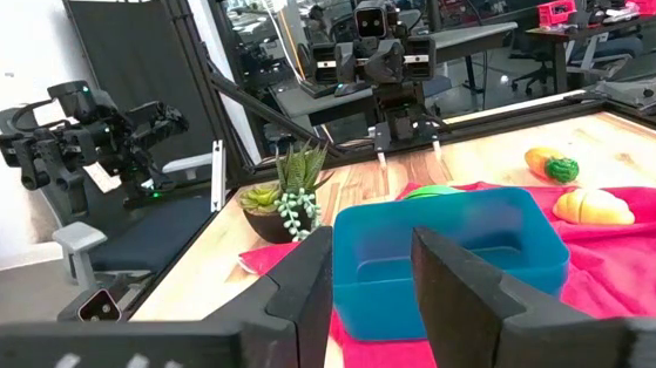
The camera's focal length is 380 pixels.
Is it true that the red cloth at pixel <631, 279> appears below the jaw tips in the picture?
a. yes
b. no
a

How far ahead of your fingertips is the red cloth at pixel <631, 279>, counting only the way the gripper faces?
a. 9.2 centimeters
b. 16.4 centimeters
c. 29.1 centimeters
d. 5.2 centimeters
b

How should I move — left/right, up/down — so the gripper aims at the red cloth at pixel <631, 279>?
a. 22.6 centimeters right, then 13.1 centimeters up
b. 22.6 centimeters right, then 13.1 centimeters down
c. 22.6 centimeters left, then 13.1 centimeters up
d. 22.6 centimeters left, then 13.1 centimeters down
b

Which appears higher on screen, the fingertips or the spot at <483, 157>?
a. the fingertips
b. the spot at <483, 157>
b

